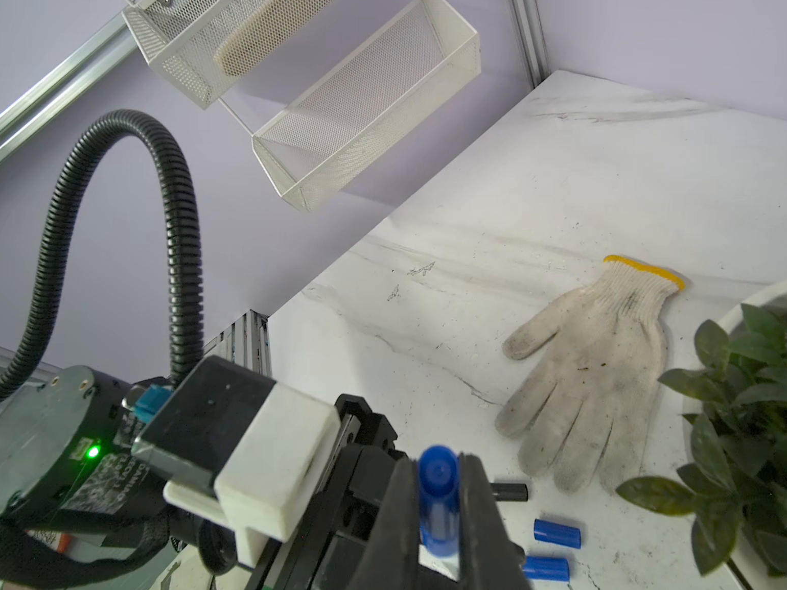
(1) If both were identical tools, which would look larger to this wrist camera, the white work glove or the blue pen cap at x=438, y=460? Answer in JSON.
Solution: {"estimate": "the blue pen cap"}
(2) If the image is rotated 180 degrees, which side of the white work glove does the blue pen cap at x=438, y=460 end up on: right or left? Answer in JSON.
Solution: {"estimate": "right"}
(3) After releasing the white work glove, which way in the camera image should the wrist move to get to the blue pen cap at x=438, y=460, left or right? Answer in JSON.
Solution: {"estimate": "left"}
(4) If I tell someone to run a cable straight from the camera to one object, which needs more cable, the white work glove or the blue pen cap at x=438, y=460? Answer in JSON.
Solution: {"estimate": "the white work glove"}
